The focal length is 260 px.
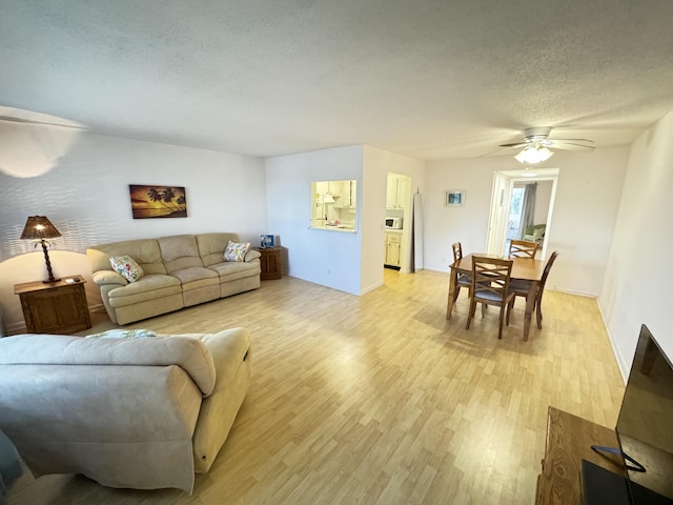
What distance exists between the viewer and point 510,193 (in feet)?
18.4

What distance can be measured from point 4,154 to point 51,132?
0.50 metres

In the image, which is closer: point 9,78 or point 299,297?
point 9,78

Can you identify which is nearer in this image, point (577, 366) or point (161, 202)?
point (577, 366)

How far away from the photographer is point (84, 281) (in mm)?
3156

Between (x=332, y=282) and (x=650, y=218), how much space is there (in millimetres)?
3880

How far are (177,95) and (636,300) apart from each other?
14.6 ft

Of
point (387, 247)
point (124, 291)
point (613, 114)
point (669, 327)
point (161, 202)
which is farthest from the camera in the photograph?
point (387, 247)

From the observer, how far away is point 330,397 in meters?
2.12

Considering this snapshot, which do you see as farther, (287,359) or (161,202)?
(161,202)

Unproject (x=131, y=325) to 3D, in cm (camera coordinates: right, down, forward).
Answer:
(-257, 92, 329)

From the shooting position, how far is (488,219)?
16.8 ft

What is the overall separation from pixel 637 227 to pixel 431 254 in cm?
337

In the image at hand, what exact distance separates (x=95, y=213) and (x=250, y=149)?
7.86 ft

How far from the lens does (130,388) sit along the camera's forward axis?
1163 mm

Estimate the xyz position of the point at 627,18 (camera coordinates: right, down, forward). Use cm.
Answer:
(126, -102, 114)

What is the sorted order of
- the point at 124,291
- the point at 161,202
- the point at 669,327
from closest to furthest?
the point at 669,327 → the point at 124,291 → the point at 161,202

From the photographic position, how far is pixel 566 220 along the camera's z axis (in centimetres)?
433

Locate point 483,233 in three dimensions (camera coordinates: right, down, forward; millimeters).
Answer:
(2916, -387, 5219)

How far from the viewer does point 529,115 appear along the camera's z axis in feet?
7.97

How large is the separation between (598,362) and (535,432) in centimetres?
148

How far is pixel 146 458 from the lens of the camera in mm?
1309

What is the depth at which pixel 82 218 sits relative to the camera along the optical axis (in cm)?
353
